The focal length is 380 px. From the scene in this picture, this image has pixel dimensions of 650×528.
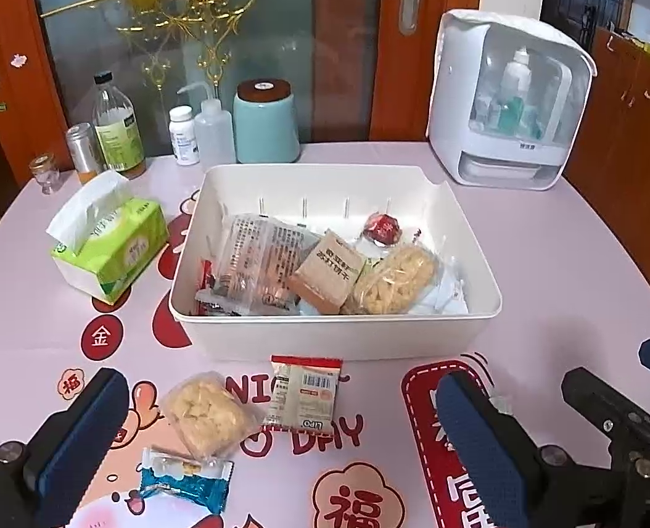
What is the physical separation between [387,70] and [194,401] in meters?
0.64

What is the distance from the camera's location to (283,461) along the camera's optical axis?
1.016 feet

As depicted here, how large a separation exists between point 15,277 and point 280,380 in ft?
1.42

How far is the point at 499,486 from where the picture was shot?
0.231 feet

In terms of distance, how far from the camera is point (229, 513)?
270 mm

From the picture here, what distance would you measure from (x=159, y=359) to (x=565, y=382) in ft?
1.21

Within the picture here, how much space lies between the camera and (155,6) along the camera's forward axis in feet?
1.59

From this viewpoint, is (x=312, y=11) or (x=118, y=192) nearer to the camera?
(x=118, y=192)

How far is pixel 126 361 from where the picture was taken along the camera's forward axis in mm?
362

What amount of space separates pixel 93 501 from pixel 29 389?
0.16 m

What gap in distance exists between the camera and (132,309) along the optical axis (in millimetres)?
410

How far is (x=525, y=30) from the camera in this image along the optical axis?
44.7 cm

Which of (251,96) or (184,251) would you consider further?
(251,96)

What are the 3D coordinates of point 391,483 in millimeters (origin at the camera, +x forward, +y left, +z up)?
(300, -66, -198)

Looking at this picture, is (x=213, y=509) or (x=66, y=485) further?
(x=213, y=509)

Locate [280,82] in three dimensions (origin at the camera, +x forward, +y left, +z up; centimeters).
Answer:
(57.6, 6.6, 30.1)

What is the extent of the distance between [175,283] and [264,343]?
3.93 inches

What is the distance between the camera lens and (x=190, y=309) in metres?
0.35

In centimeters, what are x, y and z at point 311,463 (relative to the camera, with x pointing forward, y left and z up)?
(31.1, 0.8, -18.0)

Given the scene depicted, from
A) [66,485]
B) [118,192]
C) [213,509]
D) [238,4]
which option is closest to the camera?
[66,485]

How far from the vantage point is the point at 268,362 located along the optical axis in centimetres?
38.1

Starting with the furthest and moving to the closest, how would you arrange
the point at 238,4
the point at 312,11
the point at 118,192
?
the point at 312,11 → the point at 238,4 → the point at 118,192

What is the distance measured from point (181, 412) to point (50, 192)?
546 millimetres
